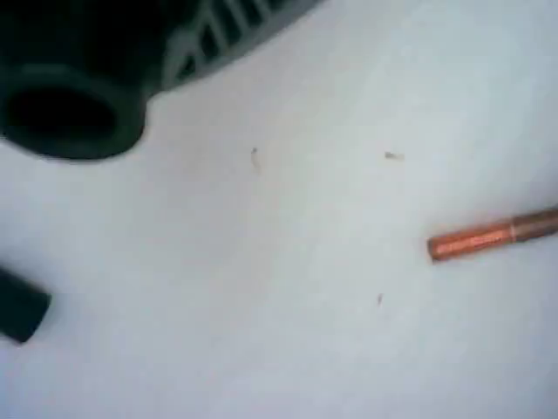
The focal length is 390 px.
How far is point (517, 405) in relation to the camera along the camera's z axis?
0.210 metres

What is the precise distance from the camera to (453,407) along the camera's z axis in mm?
211
